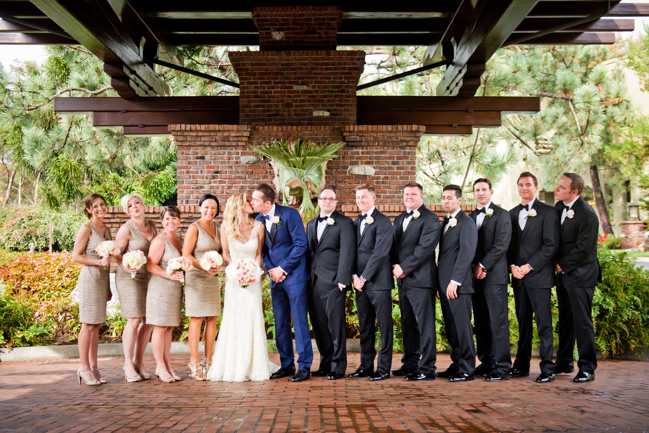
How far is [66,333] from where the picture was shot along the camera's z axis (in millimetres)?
7883

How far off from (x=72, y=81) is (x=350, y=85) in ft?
32.9

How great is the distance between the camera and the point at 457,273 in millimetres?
5582

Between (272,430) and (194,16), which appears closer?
(272,430)

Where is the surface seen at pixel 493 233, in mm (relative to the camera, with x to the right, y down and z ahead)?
(1852, 185, 5805)

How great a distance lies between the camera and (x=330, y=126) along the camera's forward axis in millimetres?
9586

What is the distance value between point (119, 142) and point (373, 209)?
13192mm

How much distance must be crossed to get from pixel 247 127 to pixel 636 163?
75.5 feet

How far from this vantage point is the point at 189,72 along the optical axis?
10.7m

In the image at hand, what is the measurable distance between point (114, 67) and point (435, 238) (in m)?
6.89

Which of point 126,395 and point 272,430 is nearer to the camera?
point 272,430

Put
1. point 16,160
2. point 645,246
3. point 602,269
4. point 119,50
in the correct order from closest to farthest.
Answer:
point 602,269 → point 119,50 → point 16,160 → point 645,246

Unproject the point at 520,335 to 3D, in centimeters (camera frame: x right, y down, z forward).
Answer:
(217, 132, 586)

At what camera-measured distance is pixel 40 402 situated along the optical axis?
486cm

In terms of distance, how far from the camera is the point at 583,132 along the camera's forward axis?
61.0ft

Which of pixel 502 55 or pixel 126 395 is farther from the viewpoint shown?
pixel 502 55

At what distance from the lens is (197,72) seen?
10938 mm

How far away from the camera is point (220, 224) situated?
20.2 feet

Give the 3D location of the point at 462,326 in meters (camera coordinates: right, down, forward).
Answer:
(1.46, 1.16, 5.61)

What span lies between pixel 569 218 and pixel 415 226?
5.43ft

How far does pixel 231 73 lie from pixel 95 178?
8676 millimetres

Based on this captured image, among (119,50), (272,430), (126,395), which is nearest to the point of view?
(272,430)

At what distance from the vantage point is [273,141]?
9.45m
